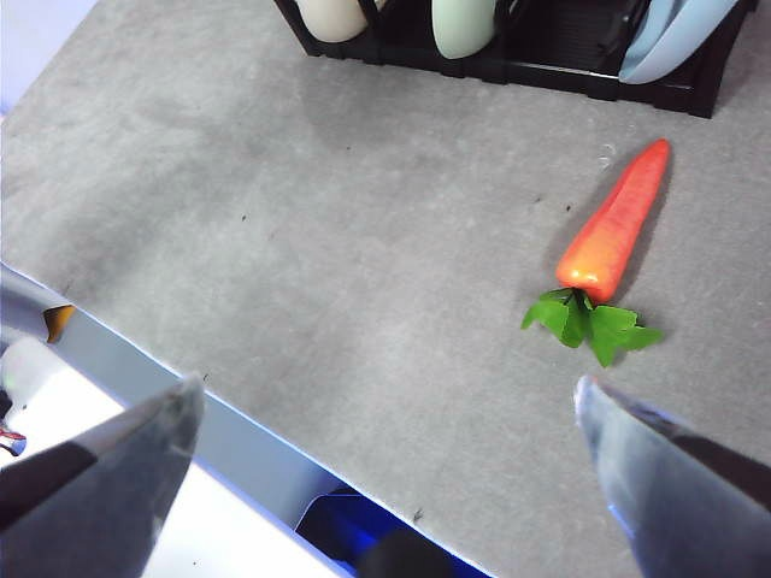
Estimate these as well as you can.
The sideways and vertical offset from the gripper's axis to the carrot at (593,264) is 129 mm right and 41 mm down.
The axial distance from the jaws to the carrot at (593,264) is 219 mm.
